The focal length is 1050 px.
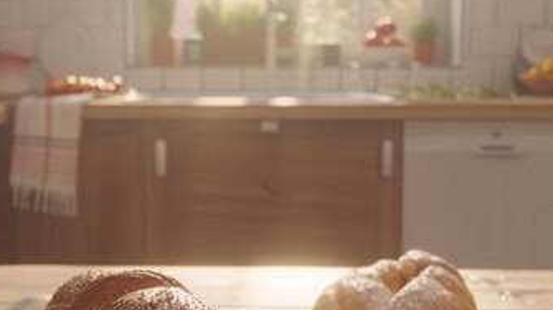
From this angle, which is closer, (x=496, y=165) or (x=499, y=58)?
(x=496, y=165)

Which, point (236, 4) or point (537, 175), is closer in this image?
point (537, 175)

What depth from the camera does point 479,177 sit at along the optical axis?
11.0 ft

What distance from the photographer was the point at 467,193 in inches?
132

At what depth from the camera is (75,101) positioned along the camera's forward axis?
10.8 feet

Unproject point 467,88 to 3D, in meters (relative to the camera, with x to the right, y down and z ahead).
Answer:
(0.72, -0.25, 3.98)

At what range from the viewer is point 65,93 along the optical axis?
350 centimetres

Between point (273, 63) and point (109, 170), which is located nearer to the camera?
point (109, 170)

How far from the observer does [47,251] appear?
339 cm

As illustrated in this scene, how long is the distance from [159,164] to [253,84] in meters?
0.84

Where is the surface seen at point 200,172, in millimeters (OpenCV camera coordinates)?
(-242, 55, 3335)

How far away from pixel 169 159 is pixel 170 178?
6 centimetres

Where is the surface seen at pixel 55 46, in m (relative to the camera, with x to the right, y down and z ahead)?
(-0.86, -0.42, 4.03)

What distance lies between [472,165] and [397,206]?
0.27m

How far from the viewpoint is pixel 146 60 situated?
415cm

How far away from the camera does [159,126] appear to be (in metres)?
3.33

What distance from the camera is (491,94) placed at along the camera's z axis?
11.7 feet

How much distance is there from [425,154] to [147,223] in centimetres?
91

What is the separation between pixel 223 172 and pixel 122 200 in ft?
1.10

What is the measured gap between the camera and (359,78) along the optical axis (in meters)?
4.05

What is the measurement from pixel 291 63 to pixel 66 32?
0.88m
